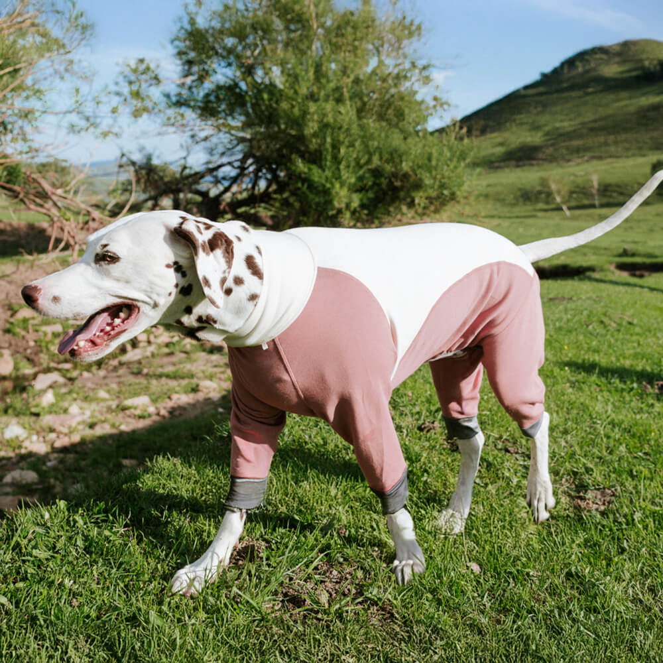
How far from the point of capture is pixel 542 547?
286cm

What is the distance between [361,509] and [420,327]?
1281 millimetres

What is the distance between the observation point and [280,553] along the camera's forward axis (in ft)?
8.81

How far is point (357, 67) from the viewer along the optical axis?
12.2 m

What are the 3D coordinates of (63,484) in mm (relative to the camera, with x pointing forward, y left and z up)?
(4562, 2303, -1321)

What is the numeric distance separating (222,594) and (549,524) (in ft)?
6.28

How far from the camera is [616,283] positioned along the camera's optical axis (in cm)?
1620

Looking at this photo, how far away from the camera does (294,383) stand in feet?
7.11

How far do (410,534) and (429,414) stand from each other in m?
1.98

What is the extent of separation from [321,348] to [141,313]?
0.72 meters

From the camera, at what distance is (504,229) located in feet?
114

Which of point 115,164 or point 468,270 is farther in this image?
point 115,164

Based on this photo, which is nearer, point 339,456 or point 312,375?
point 312,375

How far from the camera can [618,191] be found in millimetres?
58125

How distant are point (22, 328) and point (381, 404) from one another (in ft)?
26.2

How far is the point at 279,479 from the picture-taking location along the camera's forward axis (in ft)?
11.1

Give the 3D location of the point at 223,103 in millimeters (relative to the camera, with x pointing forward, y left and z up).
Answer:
(12422, 2525, 5337)

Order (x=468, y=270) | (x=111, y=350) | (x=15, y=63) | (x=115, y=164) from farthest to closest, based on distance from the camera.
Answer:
1. (x=115, y=164)
2. (x=15, y=63)
3. (x=468, y=270)
4. (x=111, y=350)

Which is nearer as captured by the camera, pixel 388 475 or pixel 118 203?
pixel 388 475

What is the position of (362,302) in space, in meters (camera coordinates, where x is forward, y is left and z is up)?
(2.20, -0.13, 0.12)

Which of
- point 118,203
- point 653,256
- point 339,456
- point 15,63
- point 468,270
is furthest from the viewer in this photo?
point 653,256

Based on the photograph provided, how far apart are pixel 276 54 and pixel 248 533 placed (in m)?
11.9

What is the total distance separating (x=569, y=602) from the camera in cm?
248
